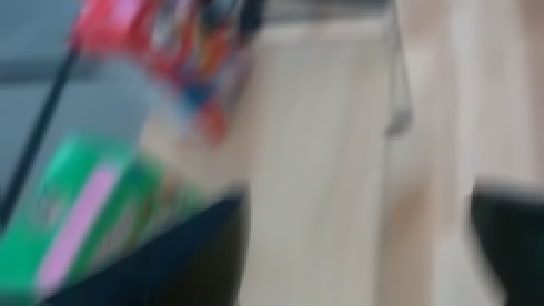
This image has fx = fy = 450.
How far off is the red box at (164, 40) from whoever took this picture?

27.1 cm

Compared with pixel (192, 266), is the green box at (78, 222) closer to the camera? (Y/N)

N

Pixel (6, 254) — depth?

20.2 cm

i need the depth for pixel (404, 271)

40.2 cm

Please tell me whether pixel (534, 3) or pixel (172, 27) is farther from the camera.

pixel (534, 3)

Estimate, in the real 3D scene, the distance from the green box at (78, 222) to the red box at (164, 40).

12.2 cm

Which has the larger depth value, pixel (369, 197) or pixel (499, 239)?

pixel (369, 197)

